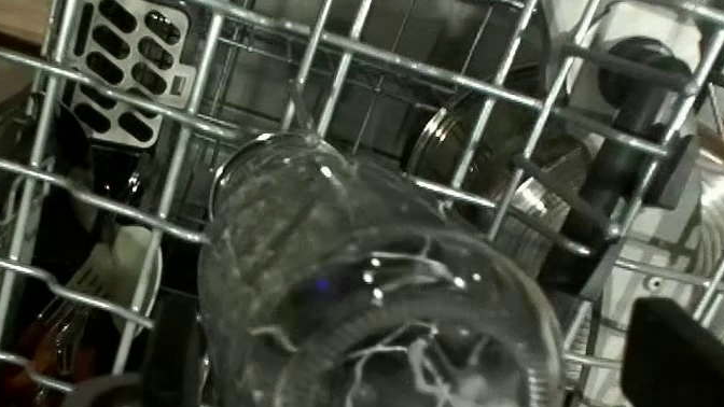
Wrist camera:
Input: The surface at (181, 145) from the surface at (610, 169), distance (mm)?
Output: 157
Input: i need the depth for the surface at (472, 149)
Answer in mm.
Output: 313
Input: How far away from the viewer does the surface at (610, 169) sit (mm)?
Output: 304
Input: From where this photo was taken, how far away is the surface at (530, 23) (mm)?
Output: 318
